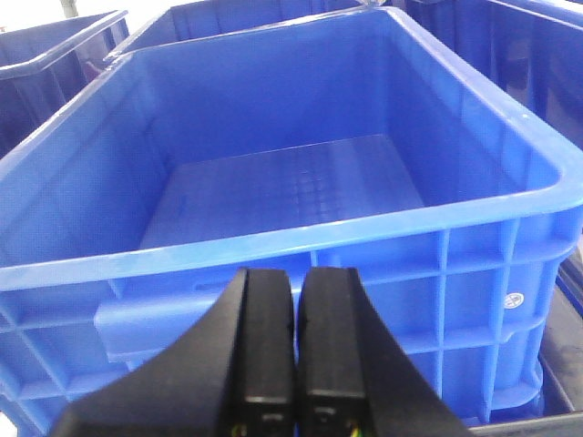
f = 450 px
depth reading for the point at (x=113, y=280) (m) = 0.188
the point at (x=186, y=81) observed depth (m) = 0.560
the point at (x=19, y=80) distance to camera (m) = 0.661
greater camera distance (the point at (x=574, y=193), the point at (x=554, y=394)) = point at (x=554, y=394)
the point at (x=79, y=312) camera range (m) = 0.202
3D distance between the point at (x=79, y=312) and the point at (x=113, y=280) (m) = 0.030
